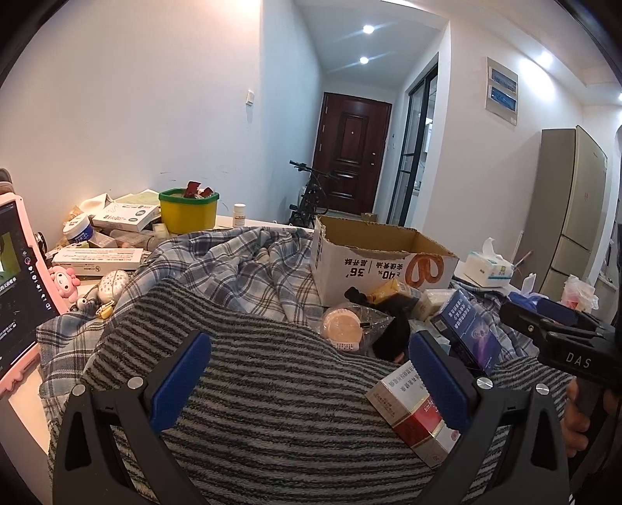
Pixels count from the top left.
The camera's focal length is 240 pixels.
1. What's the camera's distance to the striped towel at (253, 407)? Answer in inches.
5.3 in
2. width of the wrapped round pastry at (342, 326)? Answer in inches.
1.6 in
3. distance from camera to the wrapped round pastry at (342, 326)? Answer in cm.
22.3 cm
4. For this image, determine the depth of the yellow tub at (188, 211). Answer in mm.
460 mm
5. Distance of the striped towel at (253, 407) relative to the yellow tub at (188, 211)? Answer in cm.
44.5 cm
